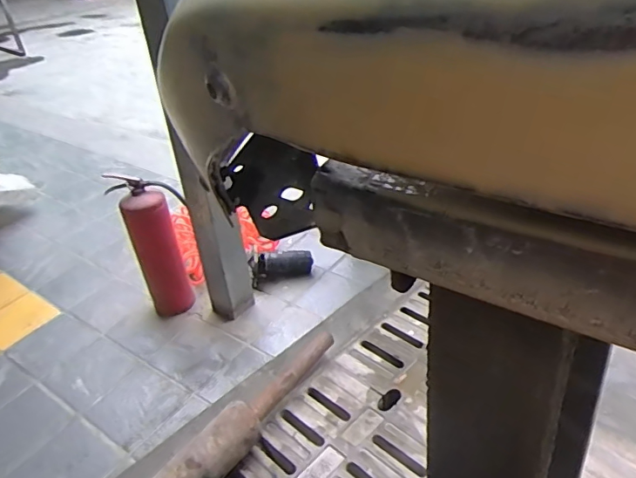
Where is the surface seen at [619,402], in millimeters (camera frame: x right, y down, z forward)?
(733, 397, 1203)

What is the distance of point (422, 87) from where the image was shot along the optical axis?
13.7cm

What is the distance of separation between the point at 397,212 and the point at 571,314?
2.50 inches

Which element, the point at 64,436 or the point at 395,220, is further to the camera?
the point at 64,436

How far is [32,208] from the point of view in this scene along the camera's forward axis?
2402 mm

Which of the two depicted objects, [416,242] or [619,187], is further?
[416,242]

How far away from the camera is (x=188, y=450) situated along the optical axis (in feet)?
3.64

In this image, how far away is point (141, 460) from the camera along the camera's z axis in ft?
3.85

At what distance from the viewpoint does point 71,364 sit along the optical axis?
4.760 feet

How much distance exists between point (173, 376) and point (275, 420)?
31.5 cm

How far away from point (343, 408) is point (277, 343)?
10.20 inches

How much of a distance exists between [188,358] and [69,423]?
1.112 ft

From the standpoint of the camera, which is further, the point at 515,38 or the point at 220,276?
the point at 220,276

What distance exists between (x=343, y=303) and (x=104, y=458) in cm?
76.6

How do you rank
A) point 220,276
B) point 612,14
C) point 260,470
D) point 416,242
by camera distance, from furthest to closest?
point 220,276 → point 260,470 → point 416,242 → point 612,14

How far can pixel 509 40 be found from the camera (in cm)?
11.5

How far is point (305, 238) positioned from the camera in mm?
1872

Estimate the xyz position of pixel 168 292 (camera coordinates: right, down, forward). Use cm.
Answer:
(-48.2, 17.3, 159.9)

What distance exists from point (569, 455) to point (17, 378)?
56.28 inches

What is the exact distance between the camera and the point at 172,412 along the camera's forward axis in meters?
1.27

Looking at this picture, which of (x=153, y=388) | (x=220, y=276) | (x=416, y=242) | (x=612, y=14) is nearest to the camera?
(x=612, y=14)

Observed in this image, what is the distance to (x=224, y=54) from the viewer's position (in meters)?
0.19

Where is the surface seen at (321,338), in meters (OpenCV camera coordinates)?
(0.011, 0.283, 1.403)
